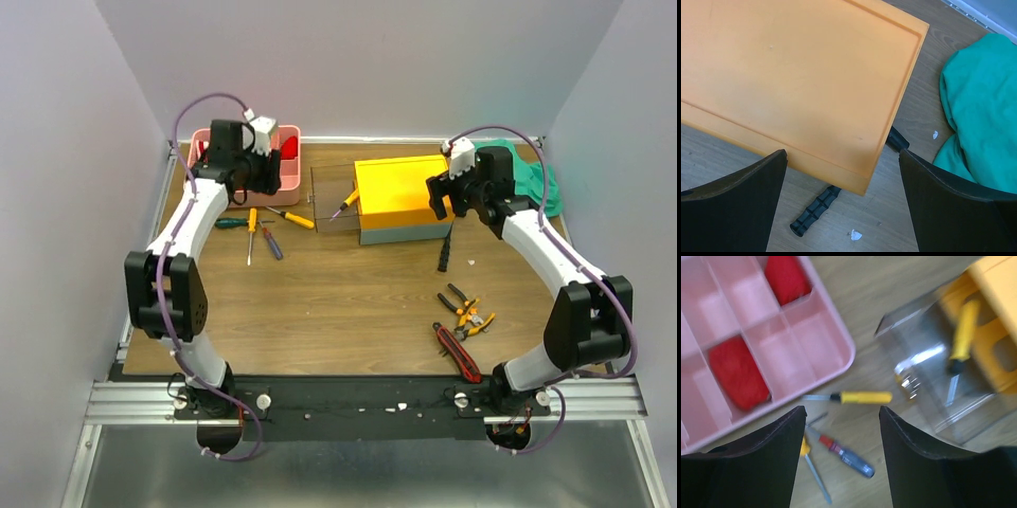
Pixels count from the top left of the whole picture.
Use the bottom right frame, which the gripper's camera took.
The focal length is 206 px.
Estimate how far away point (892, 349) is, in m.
0.359
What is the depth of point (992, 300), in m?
0.222
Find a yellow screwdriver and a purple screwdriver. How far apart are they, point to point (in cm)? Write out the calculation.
Yellow screwdriver: at (860, 396), depth ≈ 33.1 cm
Purple screwdriver: at (849, 454), depth ≈ 32.4 cm
Gap in the image plane ≈ 9.2 cm
Depth gap = 33.1 - 32.4 = 0.7 cm
Distance = √(gap in the image plane² + depth gap²) = √(9.2² + 0.7²) = 9.2 cm
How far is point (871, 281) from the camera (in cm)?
36.8
